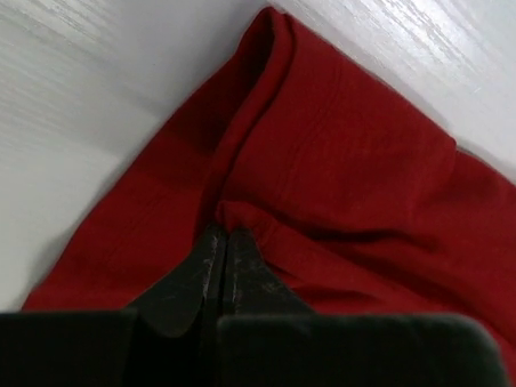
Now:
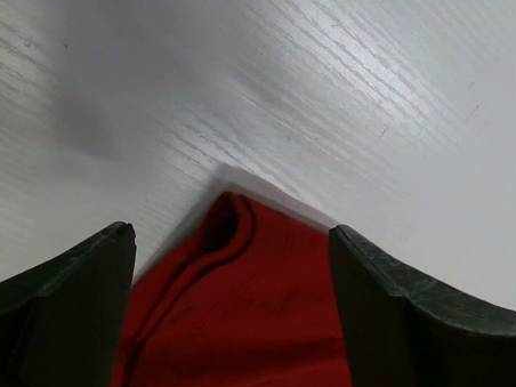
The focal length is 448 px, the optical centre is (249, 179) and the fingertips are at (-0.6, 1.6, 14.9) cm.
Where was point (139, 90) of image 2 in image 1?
out of view
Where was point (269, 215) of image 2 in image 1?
[315, 44]
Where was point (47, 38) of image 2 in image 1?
out of view
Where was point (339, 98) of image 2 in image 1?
out of view
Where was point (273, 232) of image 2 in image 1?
[317, 64]
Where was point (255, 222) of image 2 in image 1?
[294, 49]
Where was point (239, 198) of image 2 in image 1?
[282, 17]
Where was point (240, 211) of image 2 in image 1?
[278, 34]
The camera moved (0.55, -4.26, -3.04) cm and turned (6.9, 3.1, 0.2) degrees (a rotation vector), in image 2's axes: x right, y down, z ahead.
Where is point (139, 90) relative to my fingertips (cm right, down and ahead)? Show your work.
In image 1: out of view, so can't triangulate
Estimated depth ≈ 15.3 cm
Right of the camera = (x - centre x) * depth / focal length = (139 - 249) * 15.3 / 448 = -3.8 cm
Down from the camera = (y - centre y) * depth / focal length = (90 - 179) * 15.3 / 448 = -3.0 cm
Offset = (right, down, depth) - fingertips = (-3.8, -3.0, 15.3) - (-0.6, 1.6, 14.9) = (-3.2, -4.6, 0.4) cm
Between the fingers? no
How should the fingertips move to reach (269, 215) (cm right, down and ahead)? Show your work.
In image 1: (315, 44)
Lens distortion: small
Corrected for the turn = (315, 44) rotated by (-6.9, -3.1, -0.2) degrees = (289, 102)
Shift in y = 102 - 215 = -113 px
Pixels from centre = 102 - 179 = -77 px
Depth = (focal length * move down - pixels from centre * move ahead) / shift = (448 * (-4.26) - (-77) * (-3.04)) / (-113) = (-1908.48 - 234.08) / (-113) = -2142.56 / (-113) = 19.0 cm
Right of the camera = (x - centre x) * depth / focal length = (269 - 249) * 19.0 / 448 = 0.8 cm
Down from the camera = (y - centre y) * depth / focal length = (215 - 179) * 19.0 / 448 = 1.5 cm
Offset = (right, down, depth) - fingertips = (0.8, 1.5, 19.0) - (-0.6, 1.6, 14.9) = (1.4, -0.1, 4.1) cm
Between the fingers? no
